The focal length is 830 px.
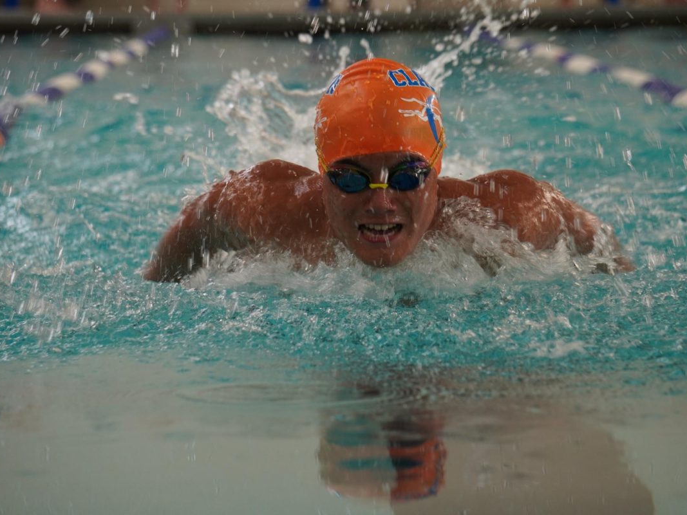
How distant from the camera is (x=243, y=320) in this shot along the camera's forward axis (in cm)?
224

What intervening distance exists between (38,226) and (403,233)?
1892mm

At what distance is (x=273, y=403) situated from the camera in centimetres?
175

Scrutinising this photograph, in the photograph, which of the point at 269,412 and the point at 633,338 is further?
the point at 633,338

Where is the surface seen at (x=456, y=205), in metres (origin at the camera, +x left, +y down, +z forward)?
(-0.36, -0.17, 2.66)

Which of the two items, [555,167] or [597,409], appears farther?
[555,167]

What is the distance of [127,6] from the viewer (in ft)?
39.7

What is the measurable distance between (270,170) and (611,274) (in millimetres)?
1201

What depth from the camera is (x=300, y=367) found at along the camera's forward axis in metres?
1.95

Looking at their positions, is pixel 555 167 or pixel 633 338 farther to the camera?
pixel 555 167

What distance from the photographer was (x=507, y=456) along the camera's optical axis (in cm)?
148

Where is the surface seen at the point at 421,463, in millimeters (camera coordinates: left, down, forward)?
(-139, 368, 1473)

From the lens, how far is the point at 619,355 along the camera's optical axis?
6.35 feet

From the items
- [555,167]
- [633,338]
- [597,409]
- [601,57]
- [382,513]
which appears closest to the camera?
[382,513]

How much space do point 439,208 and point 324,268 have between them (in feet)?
1.37

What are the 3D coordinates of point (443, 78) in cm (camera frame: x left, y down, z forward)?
(-87, -154, 713)

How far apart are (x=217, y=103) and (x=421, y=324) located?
388 cm

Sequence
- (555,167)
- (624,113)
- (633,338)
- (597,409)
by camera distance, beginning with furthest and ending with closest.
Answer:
(624,113)
(555,167)
(633,338)
(597,409)

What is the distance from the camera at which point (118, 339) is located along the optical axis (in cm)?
216

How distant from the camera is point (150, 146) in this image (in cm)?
514

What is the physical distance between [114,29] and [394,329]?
806 centimetres

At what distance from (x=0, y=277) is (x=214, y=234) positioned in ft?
2.30

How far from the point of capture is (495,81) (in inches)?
273
